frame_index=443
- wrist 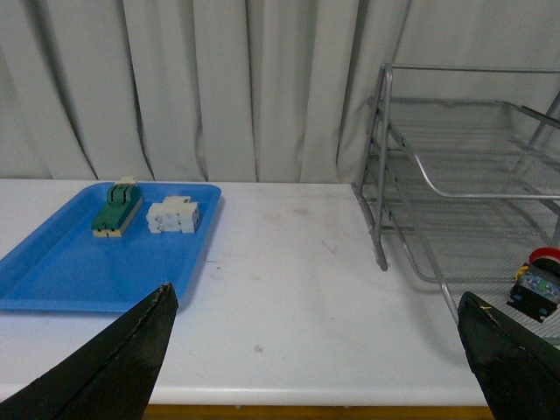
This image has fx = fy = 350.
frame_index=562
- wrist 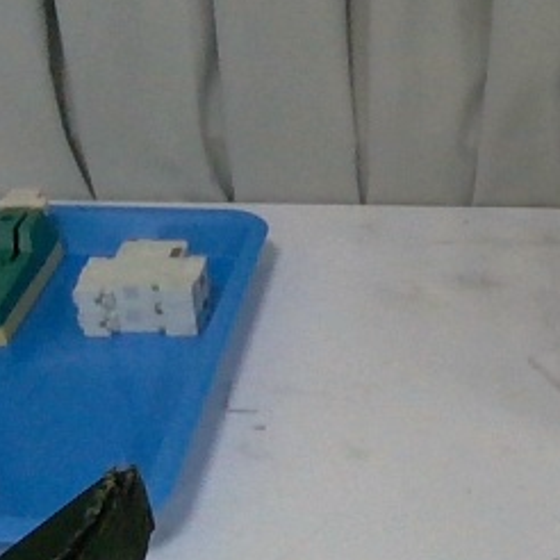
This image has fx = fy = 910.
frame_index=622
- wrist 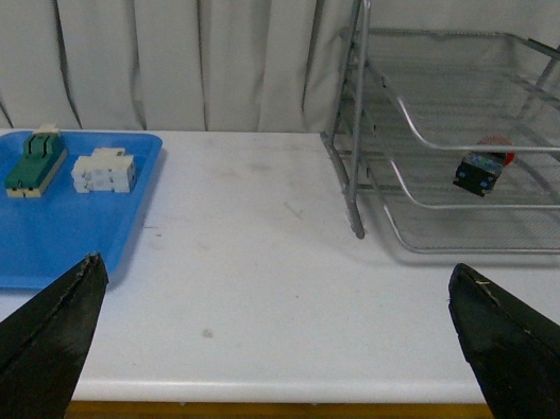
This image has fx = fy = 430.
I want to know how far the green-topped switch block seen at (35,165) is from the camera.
Seen from the camera, the green-topped switch block seen at (35,165) lies at a depth of 59.4 cm.

